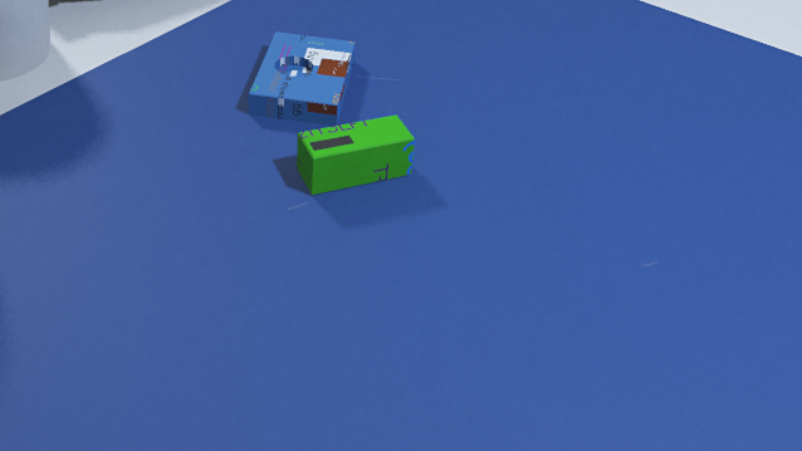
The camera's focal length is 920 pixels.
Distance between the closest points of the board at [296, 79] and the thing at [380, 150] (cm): 3
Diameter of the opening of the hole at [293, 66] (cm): 2
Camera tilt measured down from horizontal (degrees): 41
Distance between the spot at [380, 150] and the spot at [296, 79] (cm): 8
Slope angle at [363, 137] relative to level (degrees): 0
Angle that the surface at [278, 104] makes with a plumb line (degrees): 1
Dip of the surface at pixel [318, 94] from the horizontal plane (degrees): 0
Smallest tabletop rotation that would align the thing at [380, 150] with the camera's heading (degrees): 61
